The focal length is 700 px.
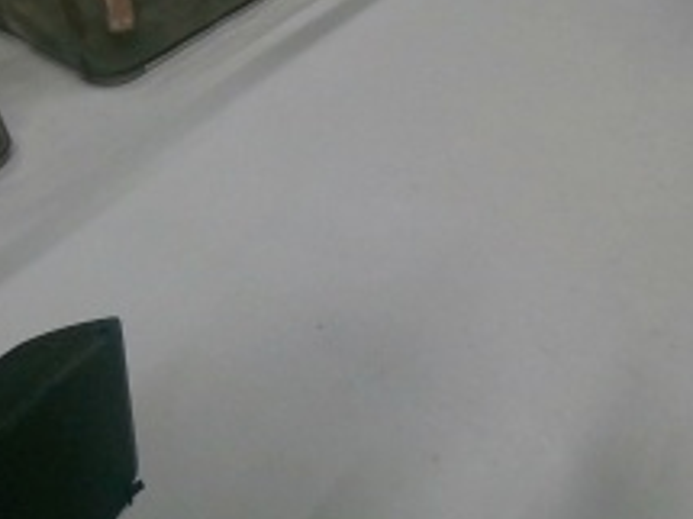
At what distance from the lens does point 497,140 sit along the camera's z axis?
8.14 inches

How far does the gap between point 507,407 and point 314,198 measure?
7.6 cm

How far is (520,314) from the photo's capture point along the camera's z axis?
165mm

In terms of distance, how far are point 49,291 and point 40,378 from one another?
10.2 centimetres

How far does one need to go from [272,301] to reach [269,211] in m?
0.030

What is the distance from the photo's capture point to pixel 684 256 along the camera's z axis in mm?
179

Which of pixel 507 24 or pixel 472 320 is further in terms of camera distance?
pixel 507 24

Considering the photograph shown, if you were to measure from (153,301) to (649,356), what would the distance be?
0.116 m

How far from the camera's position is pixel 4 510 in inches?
2.53

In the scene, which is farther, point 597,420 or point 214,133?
point 214,133

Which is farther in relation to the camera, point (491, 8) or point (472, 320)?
point (491, 8)

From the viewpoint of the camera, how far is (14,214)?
0.183 metres

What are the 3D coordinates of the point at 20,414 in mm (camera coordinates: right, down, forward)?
(-30, 14, 67)

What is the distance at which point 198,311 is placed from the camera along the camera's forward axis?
6.45 inches

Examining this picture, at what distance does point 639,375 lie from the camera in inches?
6.07

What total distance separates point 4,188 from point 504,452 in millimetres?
141

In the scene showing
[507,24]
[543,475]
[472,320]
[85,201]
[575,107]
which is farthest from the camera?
[507,24]

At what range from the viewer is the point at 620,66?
23.4 centimetres

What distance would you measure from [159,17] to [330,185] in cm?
7.5

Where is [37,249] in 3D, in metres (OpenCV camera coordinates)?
(-0.074, -0.002, 0.175)

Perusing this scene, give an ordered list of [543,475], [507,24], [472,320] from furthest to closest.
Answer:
[507,24], [472,320], [543,475]

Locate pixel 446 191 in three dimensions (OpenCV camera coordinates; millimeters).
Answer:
(28, -18, 192)

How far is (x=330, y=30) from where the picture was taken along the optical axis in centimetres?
24.1
